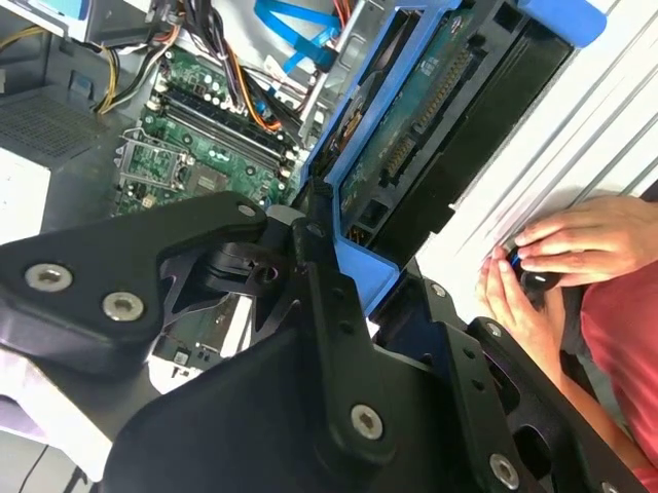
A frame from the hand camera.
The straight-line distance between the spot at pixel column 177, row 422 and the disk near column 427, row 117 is 9.3 centimetres.
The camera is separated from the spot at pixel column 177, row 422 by 5.8 centimetres.
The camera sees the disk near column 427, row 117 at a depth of 11.0 centimetres.
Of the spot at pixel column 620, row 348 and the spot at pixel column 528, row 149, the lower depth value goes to the spot at pixel column 528, row 149.
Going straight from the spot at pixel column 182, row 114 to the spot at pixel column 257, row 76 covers 10.4 centimetres.
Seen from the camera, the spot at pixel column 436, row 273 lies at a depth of 53.9 centimetres.
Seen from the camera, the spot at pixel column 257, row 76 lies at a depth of 36.9 centimetres.
